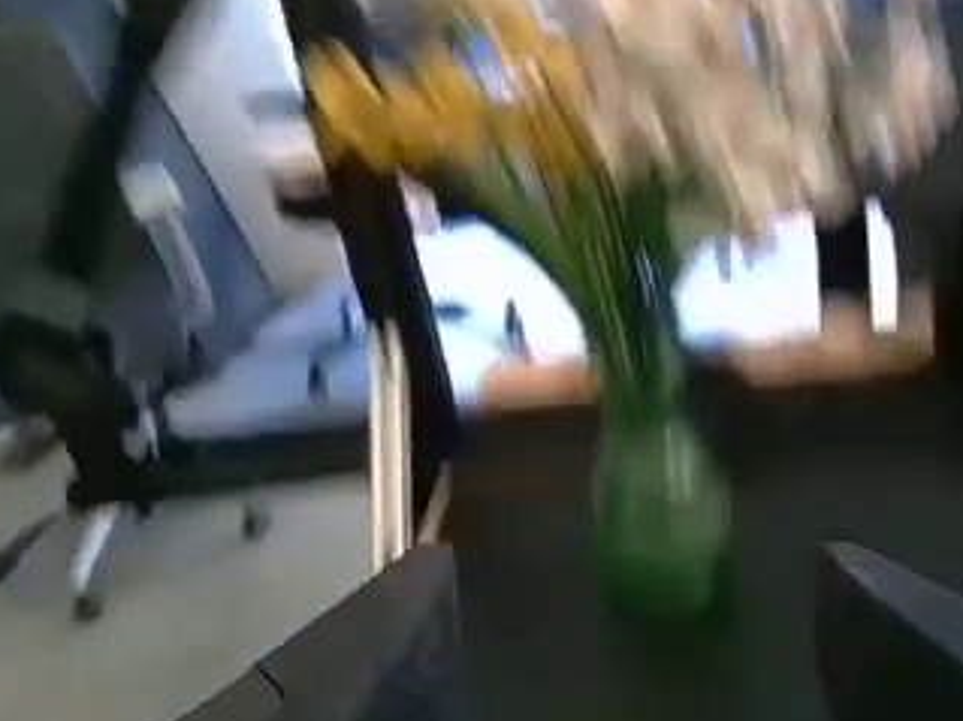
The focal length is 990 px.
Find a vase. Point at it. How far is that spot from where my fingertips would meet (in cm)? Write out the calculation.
Where the fingertips would meet: pixel (663, 582), depth ≈ 10.9 cm
Vase: pixel (659, 490), depth ≈ 47.9 cm
Ahead = object depth - fingertip depth = 47.9 - 10.9 = 37.0 cm
Right of the fingertips ≈ 3.4 cm
Down from the fingertips ≈ 1.8 cm
Distance = √(ahead² + right² + down²) = √(37.0² + 3.4² + 1.8²) = 37.2 cm
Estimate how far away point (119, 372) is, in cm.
68.0
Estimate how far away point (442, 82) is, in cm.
38.5
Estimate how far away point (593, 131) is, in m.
0.363
